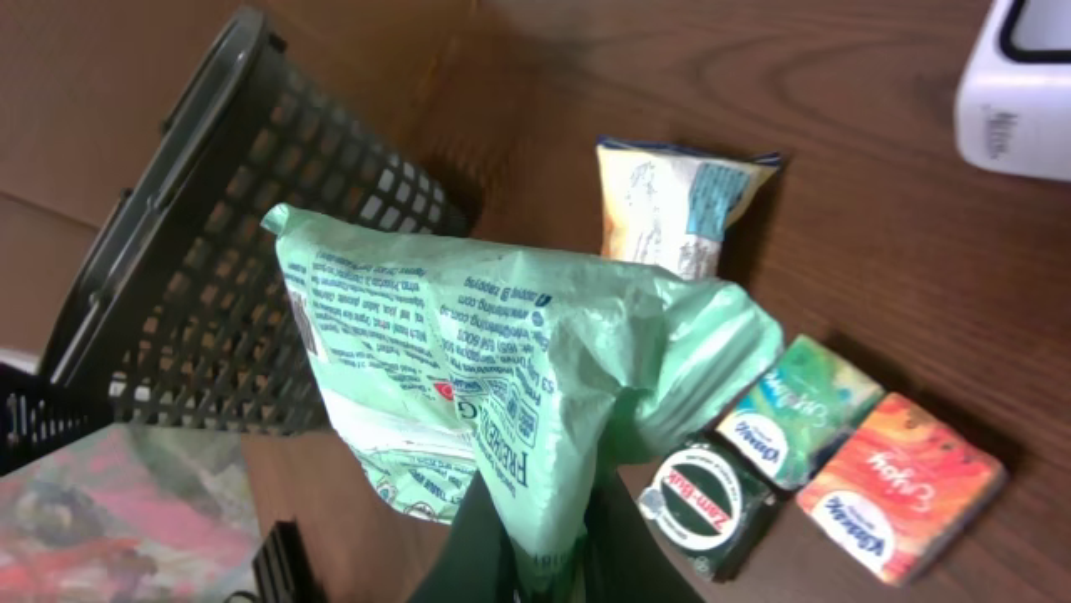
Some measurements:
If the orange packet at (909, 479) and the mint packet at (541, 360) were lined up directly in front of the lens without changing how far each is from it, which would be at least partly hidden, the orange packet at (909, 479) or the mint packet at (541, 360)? the orange packet
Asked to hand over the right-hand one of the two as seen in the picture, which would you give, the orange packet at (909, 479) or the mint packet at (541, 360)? the orange packet
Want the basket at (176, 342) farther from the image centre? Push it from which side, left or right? right
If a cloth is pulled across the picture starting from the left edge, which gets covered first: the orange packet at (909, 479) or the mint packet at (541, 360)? the mint packet
